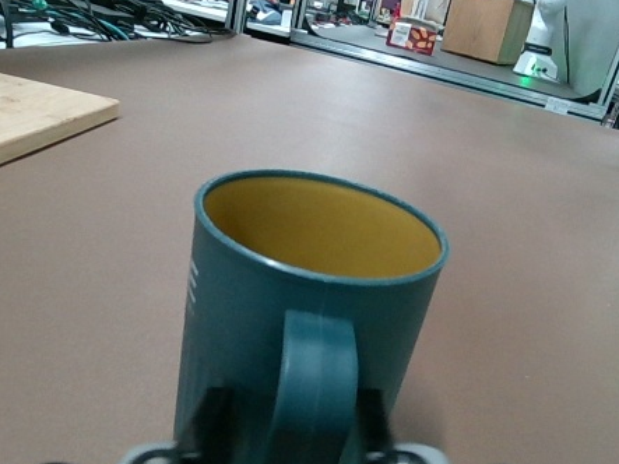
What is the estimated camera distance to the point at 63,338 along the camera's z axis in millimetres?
241

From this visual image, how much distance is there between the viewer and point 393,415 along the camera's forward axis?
236mm

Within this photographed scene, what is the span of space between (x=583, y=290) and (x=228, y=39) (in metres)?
1.167

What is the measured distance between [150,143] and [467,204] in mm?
310

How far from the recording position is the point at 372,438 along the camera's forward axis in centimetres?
13.1

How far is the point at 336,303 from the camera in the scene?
0.420ft

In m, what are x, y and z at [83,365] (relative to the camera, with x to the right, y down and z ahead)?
(-0.093, 0.055, 0.228)

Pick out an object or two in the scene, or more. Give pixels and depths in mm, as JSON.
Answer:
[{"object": "handle", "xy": [313, 415], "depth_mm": 120}]

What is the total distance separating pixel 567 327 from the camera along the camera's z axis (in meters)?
0.340

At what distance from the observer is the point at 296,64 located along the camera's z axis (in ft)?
3.976

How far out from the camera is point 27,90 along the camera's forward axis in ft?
1.693

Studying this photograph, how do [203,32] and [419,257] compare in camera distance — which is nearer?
[419,257]

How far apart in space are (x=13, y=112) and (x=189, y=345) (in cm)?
37.8

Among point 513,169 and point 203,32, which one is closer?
point 513,169

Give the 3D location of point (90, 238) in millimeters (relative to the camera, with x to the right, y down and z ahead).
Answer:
(-129, 4, 324)

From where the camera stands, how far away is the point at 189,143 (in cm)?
53.2

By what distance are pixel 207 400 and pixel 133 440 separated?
0.066m

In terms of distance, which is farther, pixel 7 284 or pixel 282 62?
pixel 282 62
